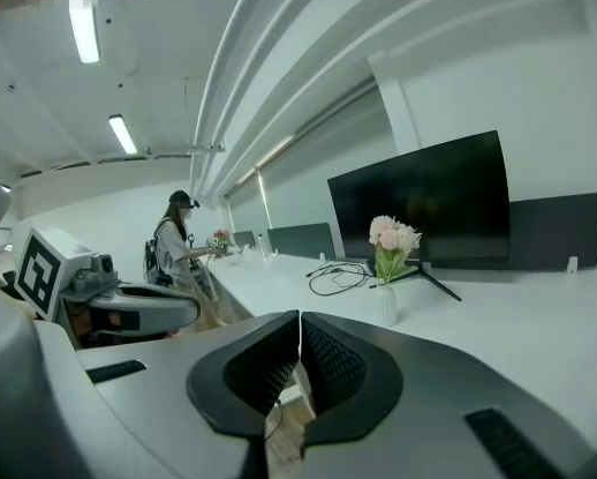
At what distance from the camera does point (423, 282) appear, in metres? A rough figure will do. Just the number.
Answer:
0.56
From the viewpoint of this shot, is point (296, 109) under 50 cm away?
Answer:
no
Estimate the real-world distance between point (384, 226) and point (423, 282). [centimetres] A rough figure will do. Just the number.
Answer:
36
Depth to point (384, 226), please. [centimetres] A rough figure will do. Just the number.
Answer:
39
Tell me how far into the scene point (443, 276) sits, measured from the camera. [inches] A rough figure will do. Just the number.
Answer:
21
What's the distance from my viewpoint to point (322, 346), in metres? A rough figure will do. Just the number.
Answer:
0.08
